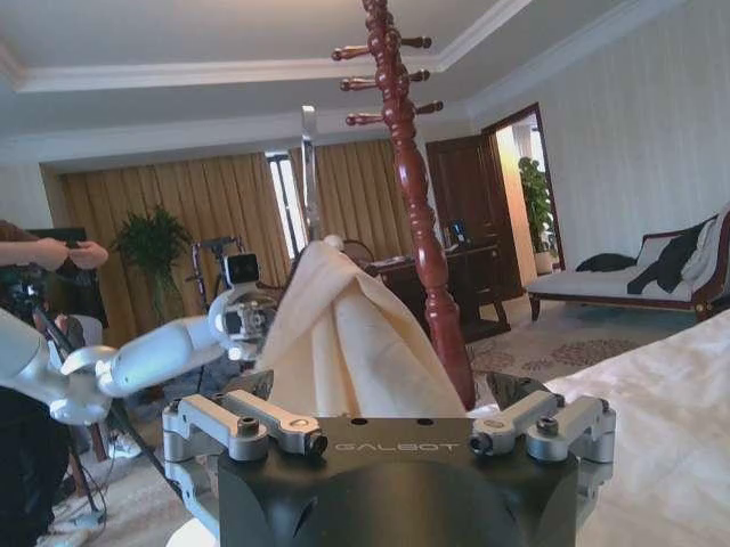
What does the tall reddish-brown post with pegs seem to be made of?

Polished wood

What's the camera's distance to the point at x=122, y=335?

Around 4.39 metres.

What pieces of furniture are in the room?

A coat stand, chaise longue, bed, desk and chair

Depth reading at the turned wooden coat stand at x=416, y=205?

The camera is 1.15 metres from the turned wooden coat stand at x=416, y=205.

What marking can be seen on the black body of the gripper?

The word GALBOT is printed on it in capital letters.

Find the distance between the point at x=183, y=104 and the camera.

I'd say 3.80 metres.

